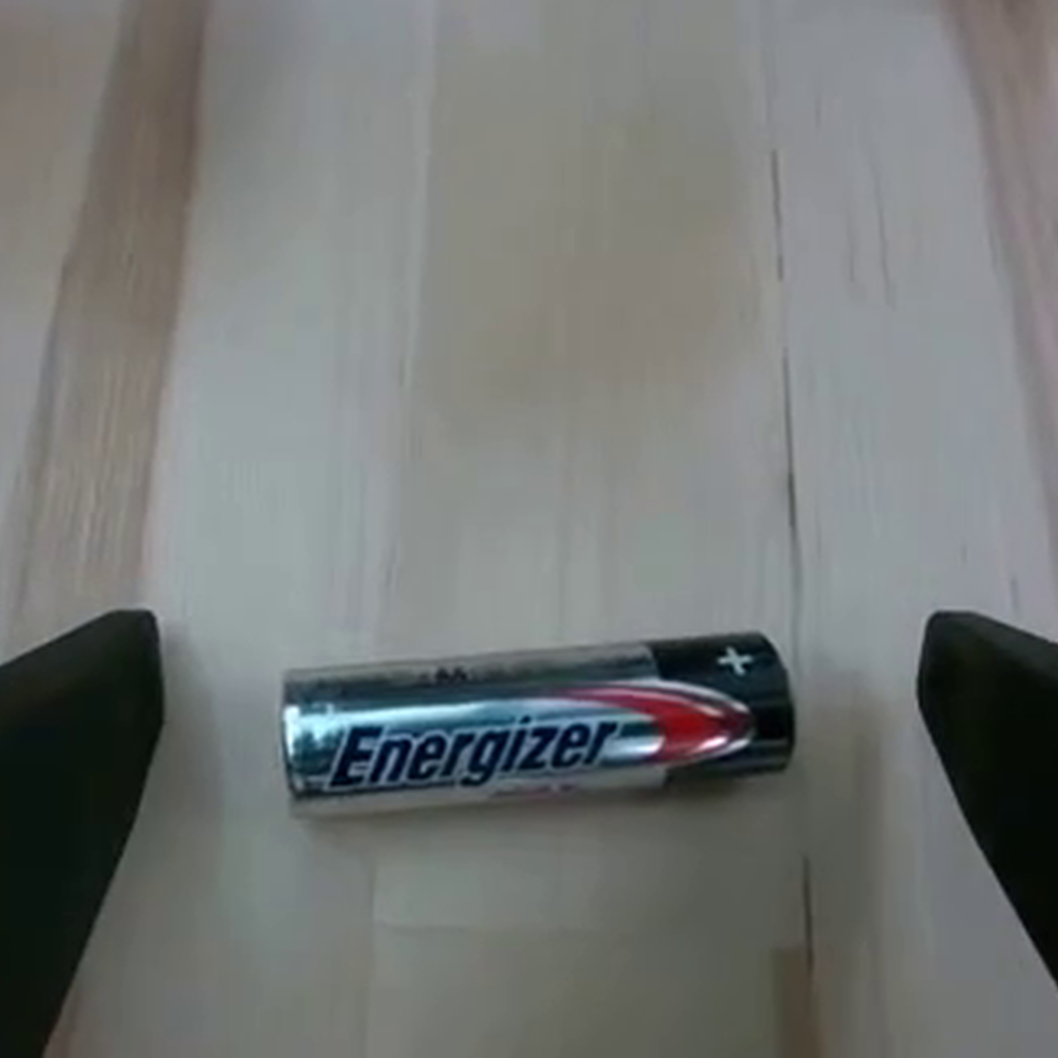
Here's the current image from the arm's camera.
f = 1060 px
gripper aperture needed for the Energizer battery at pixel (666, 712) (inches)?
0.5in
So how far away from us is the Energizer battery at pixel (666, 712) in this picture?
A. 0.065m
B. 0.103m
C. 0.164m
B.
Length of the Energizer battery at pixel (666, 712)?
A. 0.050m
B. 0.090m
A.
